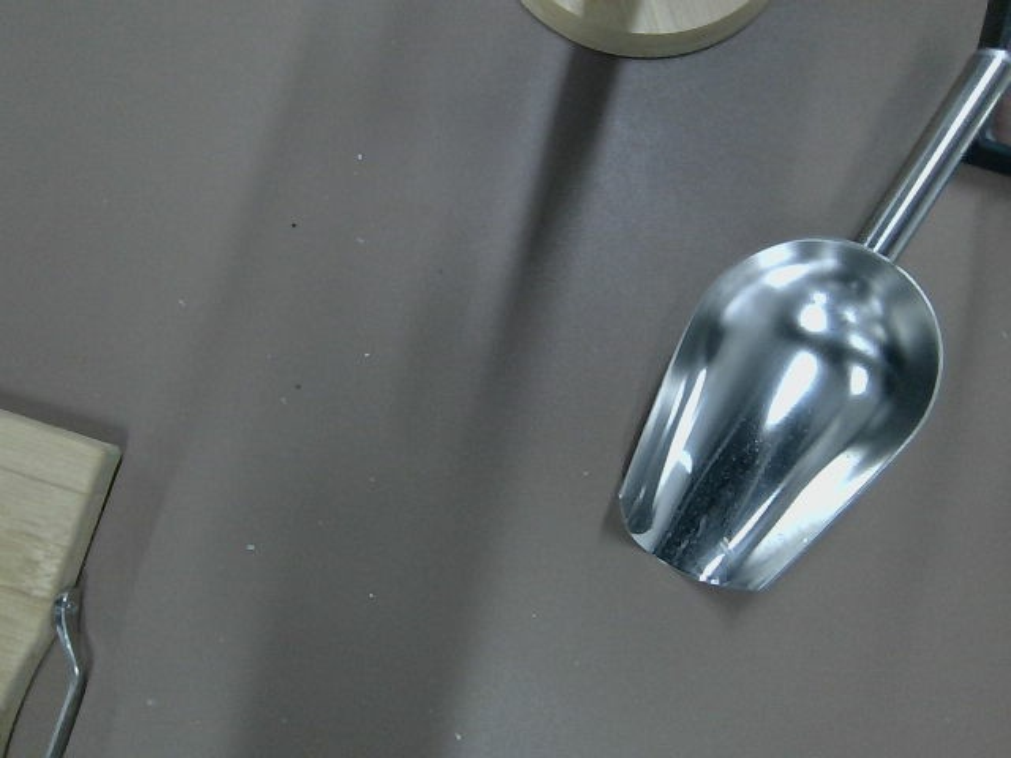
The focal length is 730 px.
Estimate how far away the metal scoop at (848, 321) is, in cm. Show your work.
Real span ≈ 8.7 cm
Endpoints: (770, 248), (933, 401)
Apparent span = √((933 − 770)² + (401 − 248)²) = 224 px
Depth = focal length × real span ÷ apparent span = 730 × 8.7 ÷ 224 = 28.4 cm
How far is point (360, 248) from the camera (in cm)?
32.9
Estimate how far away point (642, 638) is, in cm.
31.0
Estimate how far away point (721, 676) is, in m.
0.308
